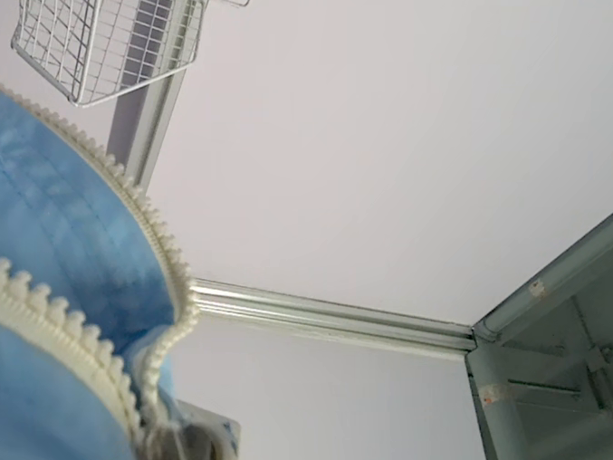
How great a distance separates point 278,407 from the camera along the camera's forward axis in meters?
0.830

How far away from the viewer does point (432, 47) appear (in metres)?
0.583

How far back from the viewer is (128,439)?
0.088 m

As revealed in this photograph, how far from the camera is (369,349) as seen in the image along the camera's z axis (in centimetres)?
93.9

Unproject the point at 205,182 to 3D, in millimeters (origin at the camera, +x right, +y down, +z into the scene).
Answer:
(-115, -50, 680)

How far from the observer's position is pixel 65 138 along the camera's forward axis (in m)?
0.100

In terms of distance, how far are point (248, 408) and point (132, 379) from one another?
0.742m

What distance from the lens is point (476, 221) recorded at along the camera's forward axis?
0.795 metres

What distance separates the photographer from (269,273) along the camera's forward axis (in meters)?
0.837

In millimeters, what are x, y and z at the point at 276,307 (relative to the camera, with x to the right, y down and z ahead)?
(-48, 99, 876)

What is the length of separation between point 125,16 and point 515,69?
35.4 cm

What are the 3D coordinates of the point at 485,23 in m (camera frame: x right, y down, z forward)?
(0.141, -0.165, 0.570)

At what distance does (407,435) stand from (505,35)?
516mm

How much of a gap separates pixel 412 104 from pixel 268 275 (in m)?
0.308

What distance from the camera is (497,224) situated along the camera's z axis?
804 mm

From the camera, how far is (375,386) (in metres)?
0.911

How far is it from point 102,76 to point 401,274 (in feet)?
1.569
